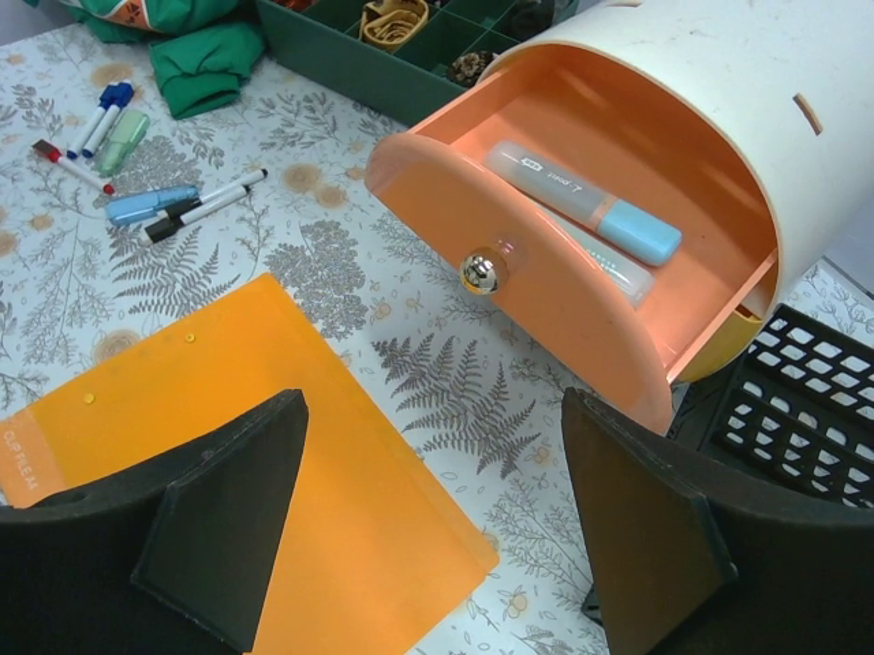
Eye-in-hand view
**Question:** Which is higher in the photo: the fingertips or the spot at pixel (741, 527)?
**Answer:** The fingertips

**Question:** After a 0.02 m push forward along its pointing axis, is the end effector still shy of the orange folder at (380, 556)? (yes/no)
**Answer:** Yes

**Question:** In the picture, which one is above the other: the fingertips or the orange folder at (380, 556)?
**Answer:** The fingertips

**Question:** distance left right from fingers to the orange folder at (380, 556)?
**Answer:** 0.039 m left

